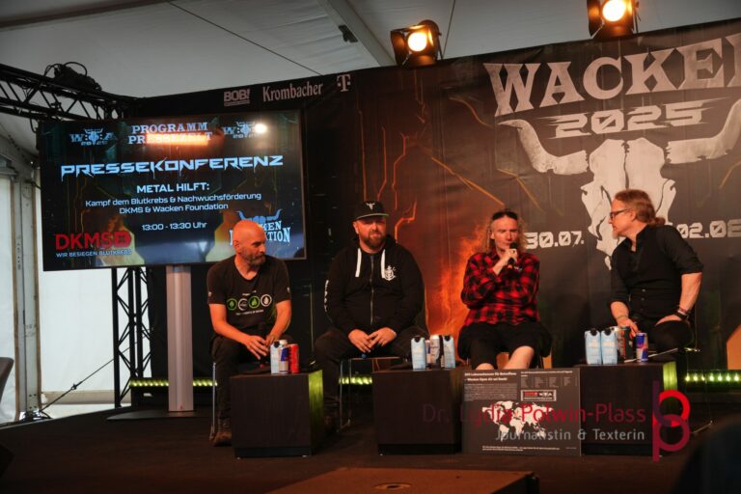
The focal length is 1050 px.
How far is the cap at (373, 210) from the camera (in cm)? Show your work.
Edge pixels: (354, 217), (387, 213)
True size ~ 19.5 cm
Apparent size = sqrt((387 - 354)**2 + (217 - 213)**2) = 33 px
Depth = focal length * true size / apparent size = 1050 * 19.5 / 33 = 620.5 cm
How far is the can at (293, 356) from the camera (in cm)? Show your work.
Edge pixels: (293, 343), (294, 374)
True size ~ 15.1 cm
Apparent size = sqrt((294 - 293)**2 + (374 - 343)**2) = 31 px
Depth = focal length * true size / apparent size = 1050 * 15.1 / 31 = 511.5 cm
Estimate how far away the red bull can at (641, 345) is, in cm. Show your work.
Edge pixels: (640, 332), (641, 362)
True size ~ 13.9 cm
Apparent size = sqrt((641 - 640)**2 + (362 - 332)**2) = 30 px
Depth = focal length * true size / apparent size = 1050 * 13.9 / 30 = 486.5 cm
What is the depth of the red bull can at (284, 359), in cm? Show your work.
Edge pixels: (284, 345), (284, 374)
True size ~ 14.2 cm
Apparent size = 374 - 345 = 29 px
Depth = focal length * true size / apparent size = 1050 * 14.2 / 29 = 514.1 cm
